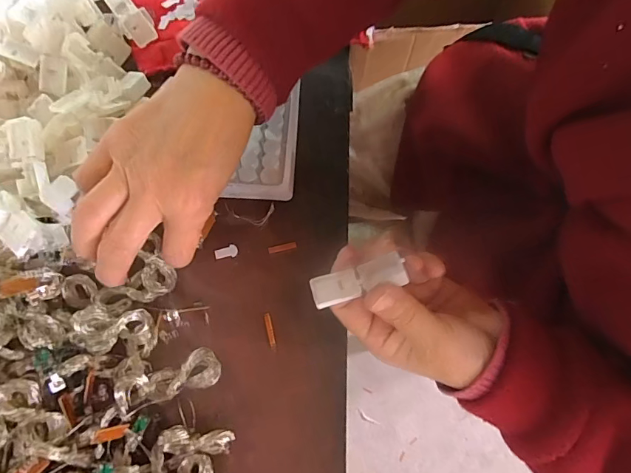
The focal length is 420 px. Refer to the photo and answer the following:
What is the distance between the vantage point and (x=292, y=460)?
0.937ft

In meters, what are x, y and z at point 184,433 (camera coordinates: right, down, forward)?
(-0.086, 0.129, 0.275)

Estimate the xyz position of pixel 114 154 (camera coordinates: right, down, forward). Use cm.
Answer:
(-11.8, -4.8, 24.5)

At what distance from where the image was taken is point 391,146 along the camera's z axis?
1.550 ft

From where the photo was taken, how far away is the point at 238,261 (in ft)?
1.063

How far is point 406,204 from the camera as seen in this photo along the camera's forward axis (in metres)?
0.439

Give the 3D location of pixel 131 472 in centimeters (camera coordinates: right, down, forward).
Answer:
(-11.4, 14.6, 25.8)

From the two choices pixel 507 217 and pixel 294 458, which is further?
pixel 507 217

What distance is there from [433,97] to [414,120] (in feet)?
0.090

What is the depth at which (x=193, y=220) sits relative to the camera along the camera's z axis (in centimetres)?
25.3

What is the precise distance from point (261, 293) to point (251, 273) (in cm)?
1.8

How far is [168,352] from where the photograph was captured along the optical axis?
30.3 centimetres

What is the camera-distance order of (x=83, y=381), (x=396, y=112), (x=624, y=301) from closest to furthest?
(x=624, y=301) < (x=83, y=381) < (x=396, y=112)

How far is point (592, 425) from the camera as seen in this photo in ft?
0.809

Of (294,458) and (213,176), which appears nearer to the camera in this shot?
(213,176)

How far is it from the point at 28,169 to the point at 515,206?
396 mm

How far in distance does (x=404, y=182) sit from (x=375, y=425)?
29.01 inches

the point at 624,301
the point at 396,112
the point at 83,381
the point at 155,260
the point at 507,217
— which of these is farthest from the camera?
the point at 396,112

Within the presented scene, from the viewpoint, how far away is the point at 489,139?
37.9 cm

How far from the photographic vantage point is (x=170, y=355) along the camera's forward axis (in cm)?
30.3

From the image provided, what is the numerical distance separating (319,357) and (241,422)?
0.230ft

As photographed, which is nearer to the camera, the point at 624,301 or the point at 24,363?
the point at 624,301
